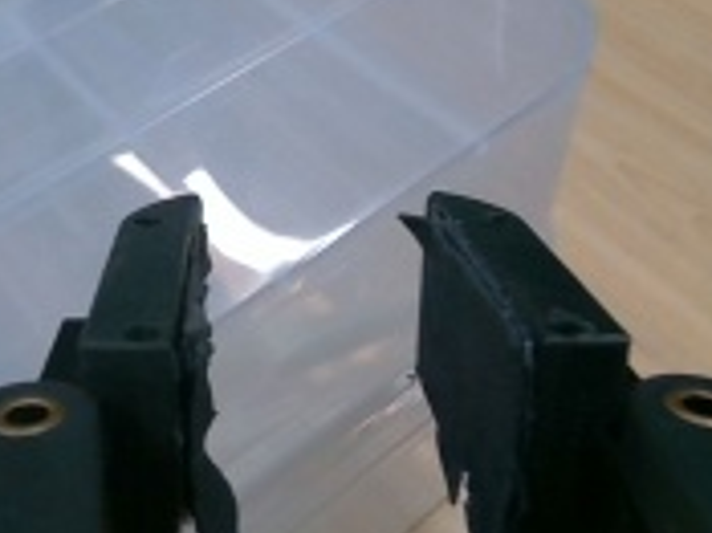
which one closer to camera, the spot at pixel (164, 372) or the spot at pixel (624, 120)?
The spot at pixel (164, 372).
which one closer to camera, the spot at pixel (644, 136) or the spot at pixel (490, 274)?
The spot at pixel (490, 274).
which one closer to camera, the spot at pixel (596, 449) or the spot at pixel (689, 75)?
The spot at pixel (596, 449).
